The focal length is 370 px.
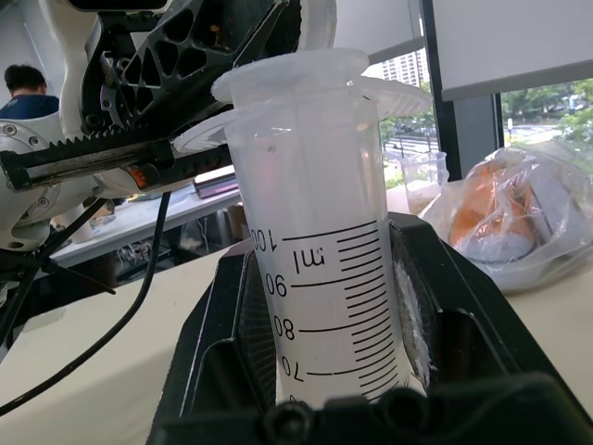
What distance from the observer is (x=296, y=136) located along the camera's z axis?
7.2 centimetres

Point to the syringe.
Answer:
(320, 279)

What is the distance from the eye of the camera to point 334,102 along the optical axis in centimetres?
7.2

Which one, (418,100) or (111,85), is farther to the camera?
(111,85)

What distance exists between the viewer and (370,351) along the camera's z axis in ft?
0.27

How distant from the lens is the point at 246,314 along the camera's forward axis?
71 millimetres

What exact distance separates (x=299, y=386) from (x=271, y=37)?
0.08m

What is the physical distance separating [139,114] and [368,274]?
78 millimetres

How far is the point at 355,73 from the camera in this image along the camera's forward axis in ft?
0.24

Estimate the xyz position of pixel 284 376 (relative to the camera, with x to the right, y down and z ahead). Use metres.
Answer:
(-0.002, 0.037, 0.087)

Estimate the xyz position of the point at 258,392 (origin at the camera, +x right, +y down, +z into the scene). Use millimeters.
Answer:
(-6, 32, 68)

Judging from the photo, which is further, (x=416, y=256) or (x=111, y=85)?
(x=111, y=85)

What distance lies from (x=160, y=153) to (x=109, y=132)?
1.5 centimetres

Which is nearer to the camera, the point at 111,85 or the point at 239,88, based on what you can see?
the point at 239,88

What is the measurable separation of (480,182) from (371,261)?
0.34 m

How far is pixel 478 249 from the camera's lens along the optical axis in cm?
30.6

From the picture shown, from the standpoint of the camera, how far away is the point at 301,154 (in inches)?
2.88

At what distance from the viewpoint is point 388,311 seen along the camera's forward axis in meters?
0.08
